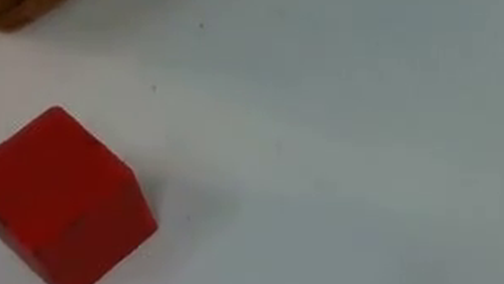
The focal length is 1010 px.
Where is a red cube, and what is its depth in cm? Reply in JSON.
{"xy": [62, 199], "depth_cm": 39.1}
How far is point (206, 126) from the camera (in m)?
0.467
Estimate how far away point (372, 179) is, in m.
0.451
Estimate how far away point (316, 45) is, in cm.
49.0
